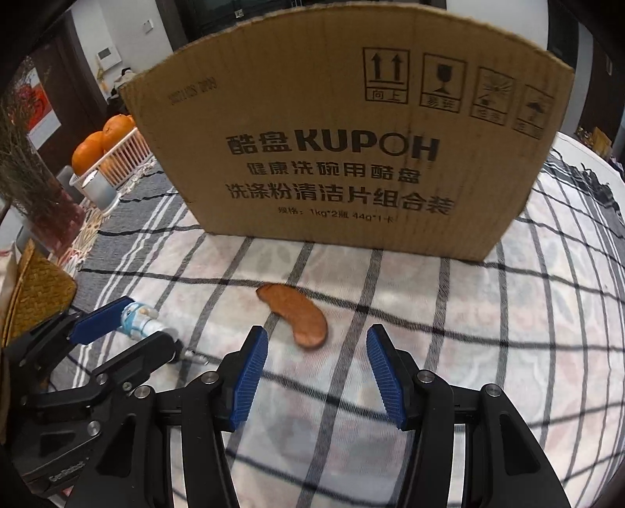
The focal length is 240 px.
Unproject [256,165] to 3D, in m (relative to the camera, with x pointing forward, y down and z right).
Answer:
(0.121, -0.057, -0.033)

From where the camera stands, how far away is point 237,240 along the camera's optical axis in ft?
0.64

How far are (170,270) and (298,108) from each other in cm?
17.7

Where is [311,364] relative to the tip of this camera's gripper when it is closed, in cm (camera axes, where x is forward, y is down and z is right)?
(0.8, 2.1, -0.4)

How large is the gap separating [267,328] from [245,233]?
8.0 centimetres

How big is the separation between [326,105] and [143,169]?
16.18 inches

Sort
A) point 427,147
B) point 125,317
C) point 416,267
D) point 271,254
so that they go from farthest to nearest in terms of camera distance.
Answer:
point 271,254 > point 416,267 > point 125,317 > point 427,147

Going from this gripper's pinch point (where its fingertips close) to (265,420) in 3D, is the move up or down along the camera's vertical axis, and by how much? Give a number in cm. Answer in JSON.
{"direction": "down", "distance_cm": 5.4}

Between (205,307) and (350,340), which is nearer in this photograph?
(350,340)

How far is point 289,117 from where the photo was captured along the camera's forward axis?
0.298 feet

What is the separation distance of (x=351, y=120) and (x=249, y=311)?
0.436 feet

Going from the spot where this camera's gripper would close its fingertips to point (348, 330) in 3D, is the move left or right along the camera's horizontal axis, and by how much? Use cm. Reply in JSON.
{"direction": "right", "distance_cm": 1.9}

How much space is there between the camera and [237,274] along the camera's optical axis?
0.18 meters

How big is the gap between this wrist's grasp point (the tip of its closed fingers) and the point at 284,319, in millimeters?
34

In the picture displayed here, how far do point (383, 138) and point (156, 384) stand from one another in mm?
215

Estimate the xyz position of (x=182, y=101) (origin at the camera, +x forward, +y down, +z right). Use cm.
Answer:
(8.5, -8.4, -6.7)

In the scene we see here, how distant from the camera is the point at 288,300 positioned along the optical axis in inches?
5.88

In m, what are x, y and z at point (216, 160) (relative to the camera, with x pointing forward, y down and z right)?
(0.122, -0.063, -0.058)

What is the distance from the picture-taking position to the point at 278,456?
4.31 inches

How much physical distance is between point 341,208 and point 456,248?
3.27 inches

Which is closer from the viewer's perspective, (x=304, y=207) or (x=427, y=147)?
(x=427, y=147)

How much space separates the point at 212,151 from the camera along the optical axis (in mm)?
115

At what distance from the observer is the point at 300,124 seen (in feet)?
0.31

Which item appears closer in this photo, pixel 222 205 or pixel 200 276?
pixel 222 205

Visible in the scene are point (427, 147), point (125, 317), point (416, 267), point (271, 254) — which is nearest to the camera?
point (427, 147)

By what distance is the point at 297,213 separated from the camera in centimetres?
15.3

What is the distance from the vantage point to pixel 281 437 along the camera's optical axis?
116mm
